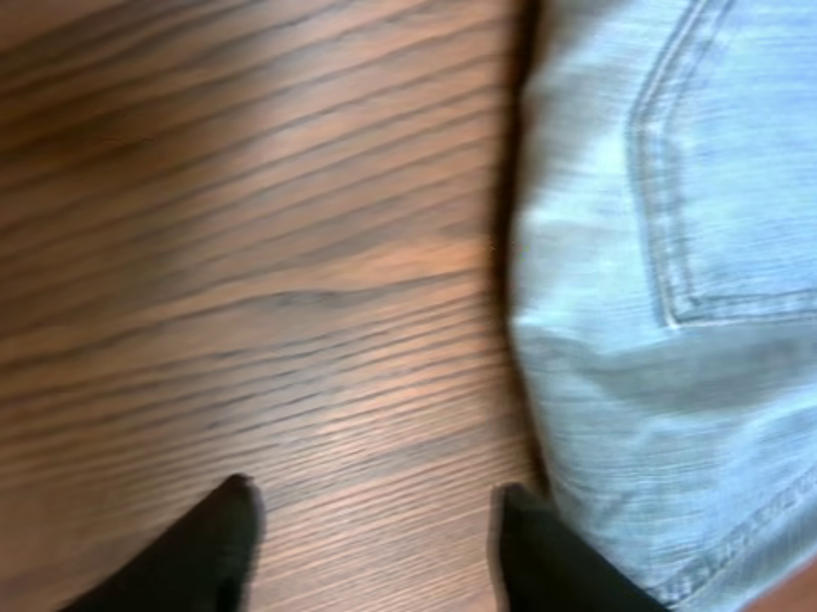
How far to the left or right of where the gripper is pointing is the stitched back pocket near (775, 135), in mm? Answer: right by 125 millimetres
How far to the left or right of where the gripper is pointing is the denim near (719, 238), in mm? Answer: right by 112 millimetres
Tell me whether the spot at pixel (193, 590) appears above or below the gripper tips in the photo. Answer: below
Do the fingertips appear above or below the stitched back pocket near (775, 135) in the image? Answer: below
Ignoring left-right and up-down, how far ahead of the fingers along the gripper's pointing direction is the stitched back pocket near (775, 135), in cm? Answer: approximately 10.8 centimetres
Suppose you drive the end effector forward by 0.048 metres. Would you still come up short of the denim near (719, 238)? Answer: yes
